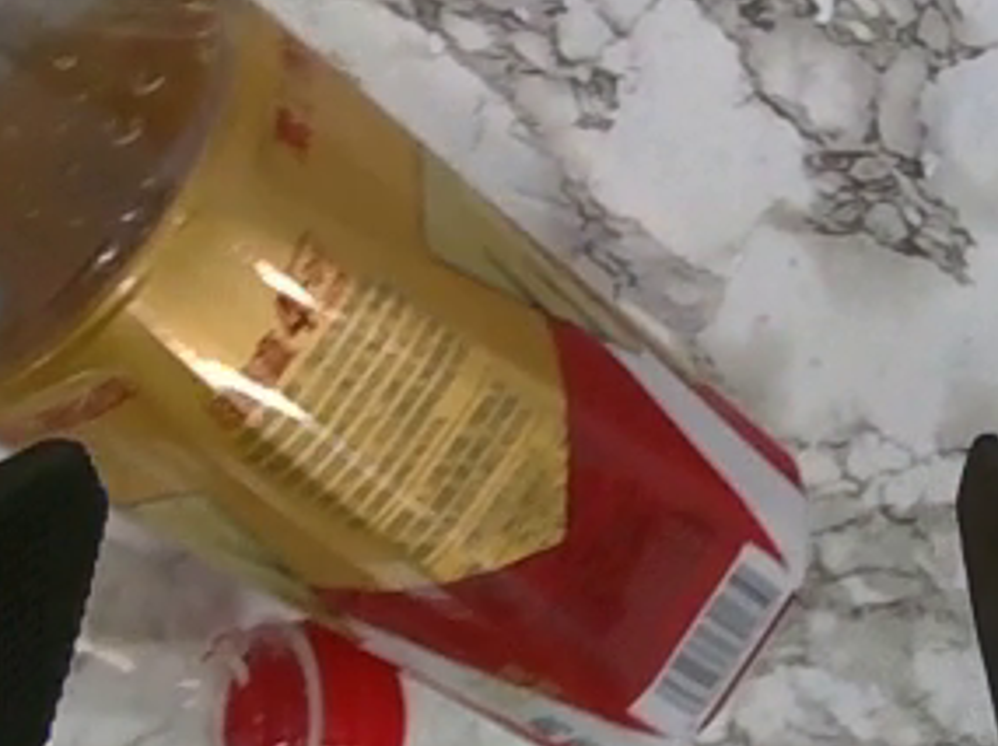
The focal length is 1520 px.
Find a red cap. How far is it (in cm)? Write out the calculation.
Pixel: (309, 705)
Edges: (211, 724), (404, 724)
Size in pixels = 404 - 211 = 193 px
True size ~ 3.1 cm
Depth = focal length * true size / size in pixels = 1520 * 3.1 / 193 = 24.4 cm
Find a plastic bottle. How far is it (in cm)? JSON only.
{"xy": [197, 278], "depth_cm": 17.4}
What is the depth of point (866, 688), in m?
0.398
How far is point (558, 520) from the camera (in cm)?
21.7
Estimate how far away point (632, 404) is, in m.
0.225
